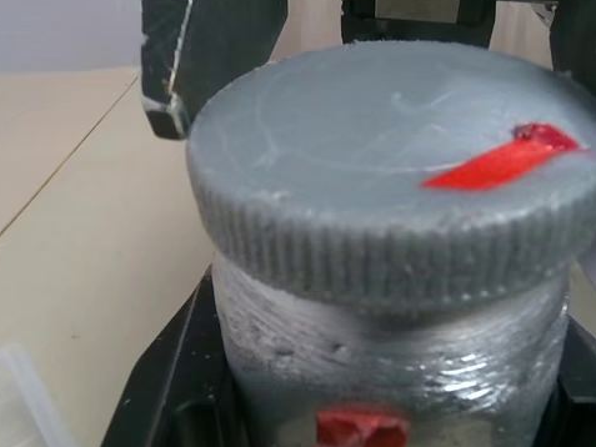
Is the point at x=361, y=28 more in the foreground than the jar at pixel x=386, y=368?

no

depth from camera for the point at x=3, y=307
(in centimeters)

29.9 cm

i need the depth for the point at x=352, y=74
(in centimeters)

6.1 cm

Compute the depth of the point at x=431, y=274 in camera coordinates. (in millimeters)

48 mm

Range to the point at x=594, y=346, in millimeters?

68 mm

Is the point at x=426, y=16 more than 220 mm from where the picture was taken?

no

